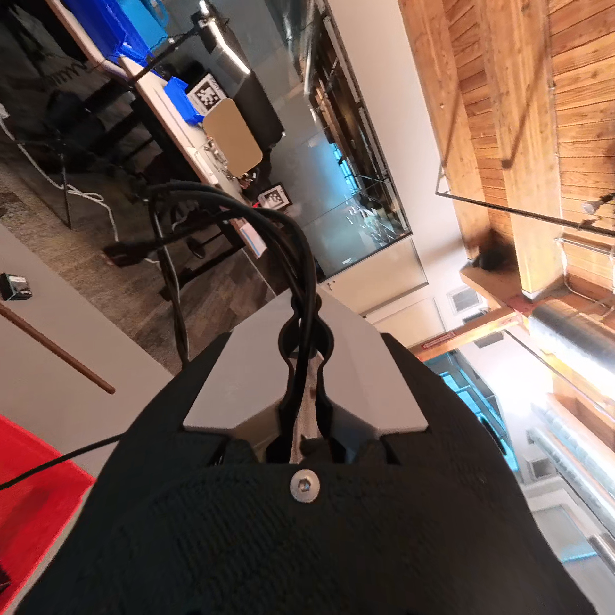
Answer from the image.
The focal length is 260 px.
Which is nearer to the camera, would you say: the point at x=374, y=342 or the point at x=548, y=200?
the point at x=374, y=342

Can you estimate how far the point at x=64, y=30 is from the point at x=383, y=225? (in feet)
around 11.8 ft

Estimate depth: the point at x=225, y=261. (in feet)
around 10.9 ft

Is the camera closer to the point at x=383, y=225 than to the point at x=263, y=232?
no

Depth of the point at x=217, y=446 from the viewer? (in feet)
around 0.2 ft

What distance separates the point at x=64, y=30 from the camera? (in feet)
around 4.2 ft

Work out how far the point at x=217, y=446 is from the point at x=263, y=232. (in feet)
around 0.3 ft

